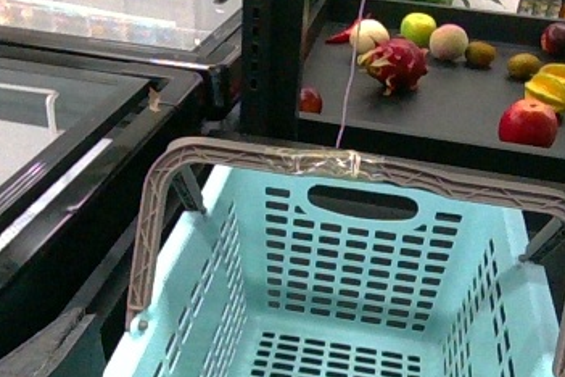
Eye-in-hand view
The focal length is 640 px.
The separation between the fingertips and the ribbed handle at pixel [332, 163] measures 11.7 in.
